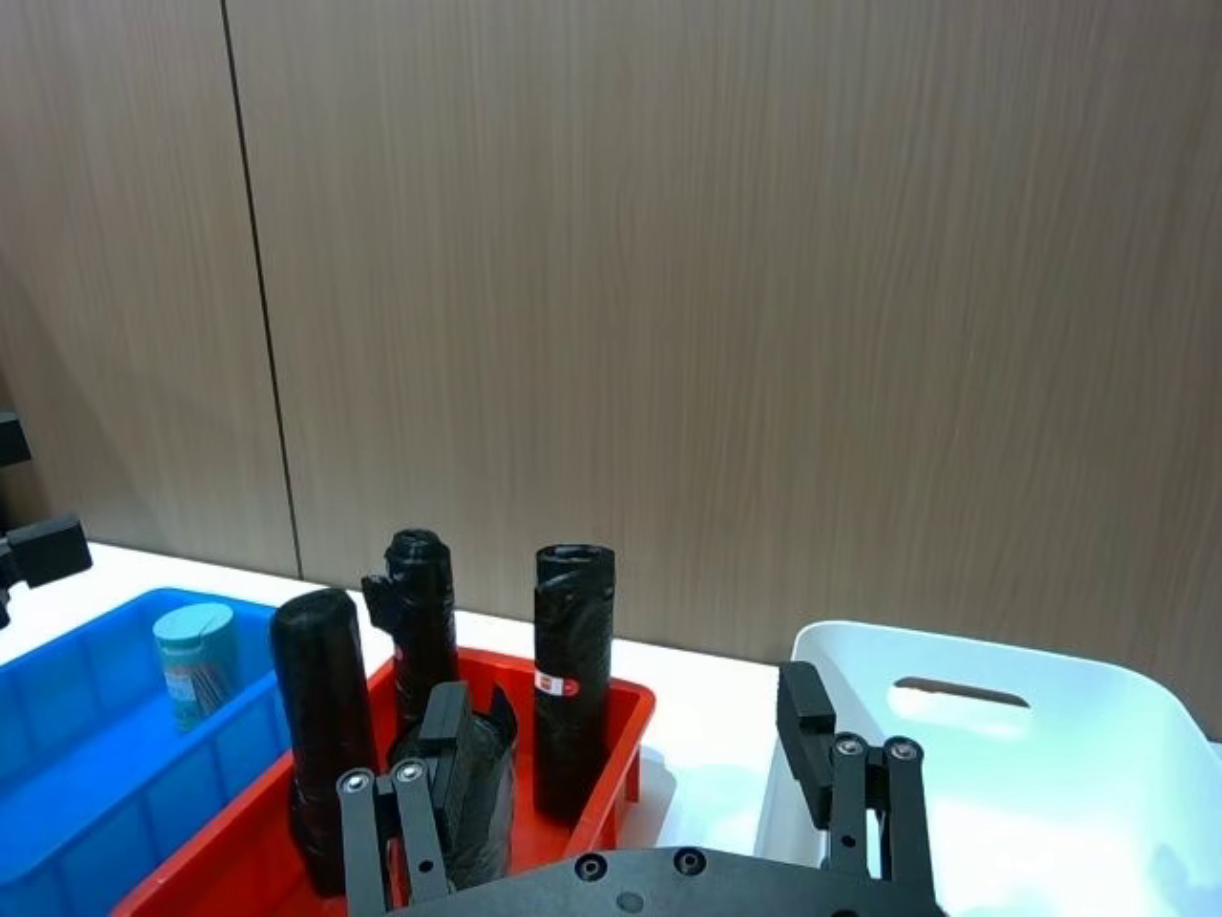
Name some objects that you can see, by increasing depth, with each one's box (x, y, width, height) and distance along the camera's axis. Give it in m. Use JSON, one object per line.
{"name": "black plastic bag roll", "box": [390, 688, 127, 202], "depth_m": 0.218}
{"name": "black plastic bag roll", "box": [269, 588, 107, 308], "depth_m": 0.353}
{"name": "red plastic bin", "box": [113, 650, 542, 267], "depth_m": 0.364}
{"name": "black plastic bag roll", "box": [535, 544, 80, 277], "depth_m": 0.410}
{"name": "white plastic bin", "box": [756, 623, 466, 294], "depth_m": 0.424}
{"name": "black plastic bag roll", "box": [361, 529, 97, 207], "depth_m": 0.440}
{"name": "blue plastic bin", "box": [0, 588, 288, 329], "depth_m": 0.470}
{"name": "cylindrical container with teal lid", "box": [153, 604, 86, 128], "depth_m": 0.488}

